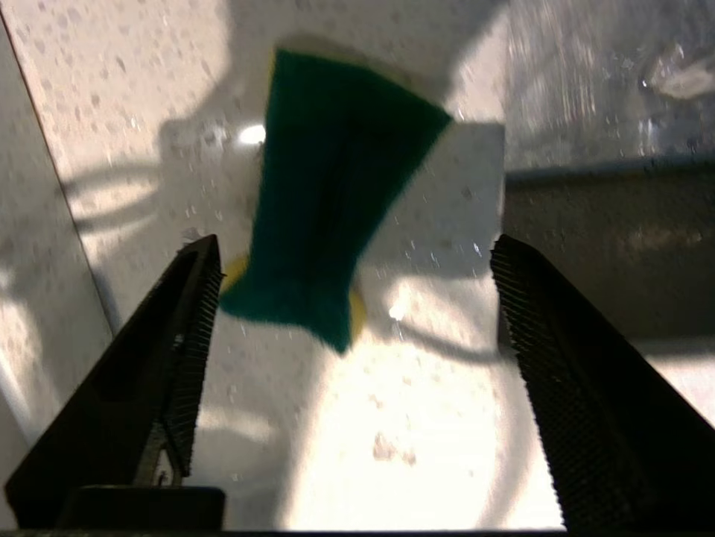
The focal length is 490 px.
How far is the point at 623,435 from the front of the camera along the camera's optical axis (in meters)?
0.073

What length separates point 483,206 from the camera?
0.172m

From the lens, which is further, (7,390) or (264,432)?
(264,432)

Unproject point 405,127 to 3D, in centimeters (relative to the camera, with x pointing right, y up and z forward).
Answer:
(1.4, 4.3, 15.2)

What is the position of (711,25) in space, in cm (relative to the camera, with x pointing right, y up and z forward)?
(23.5, 16.2, 34.7)

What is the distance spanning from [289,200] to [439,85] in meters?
0.060

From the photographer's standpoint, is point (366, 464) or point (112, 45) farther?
point (366, 464)

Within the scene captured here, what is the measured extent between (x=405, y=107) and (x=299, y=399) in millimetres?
121

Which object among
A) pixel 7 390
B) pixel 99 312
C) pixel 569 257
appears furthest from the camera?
pixel 569 257

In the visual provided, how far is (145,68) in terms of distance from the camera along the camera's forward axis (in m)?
0.154

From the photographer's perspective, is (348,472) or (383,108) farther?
(348,472)

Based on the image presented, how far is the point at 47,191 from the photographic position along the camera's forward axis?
0.161 meters

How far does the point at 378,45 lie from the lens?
0.152 meters

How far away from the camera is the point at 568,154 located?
0.370 meters

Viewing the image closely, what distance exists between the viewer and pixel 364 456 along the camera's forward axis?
0.683ft

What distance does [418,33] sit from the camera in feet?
0.495

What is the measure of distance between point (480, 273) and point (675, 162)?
0.278 metres

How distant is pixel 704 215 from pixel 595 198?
72mm

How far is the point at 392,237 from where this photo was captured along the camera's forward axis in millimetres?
176

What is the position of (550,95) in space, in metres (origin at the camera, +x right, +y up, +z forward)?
(0.135, 0.122, 0.355)

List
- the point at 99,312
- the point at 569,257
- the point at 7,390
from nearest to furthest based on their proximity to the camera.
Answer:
1. the point at 7,390
2. the point at 99,312
3. the point at 569,257

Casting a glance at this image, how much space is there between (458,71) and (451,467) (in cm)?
15.7

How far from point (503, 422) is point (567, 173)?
236 mm
